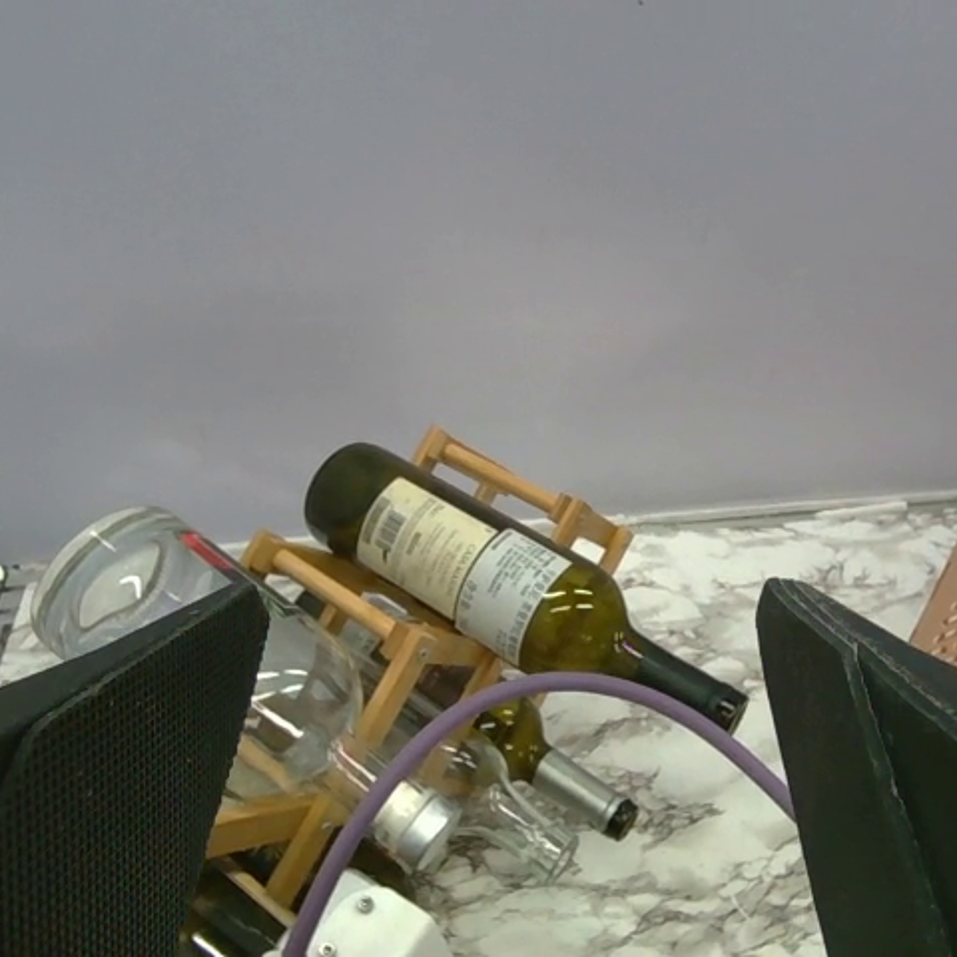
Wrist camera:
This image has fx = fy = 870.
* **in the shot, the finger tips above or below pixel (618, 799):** above
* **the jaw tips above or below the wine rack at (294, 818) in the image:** above
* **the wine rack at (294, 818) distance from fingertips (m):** 0.350
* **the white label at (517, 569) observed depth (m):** 0.479
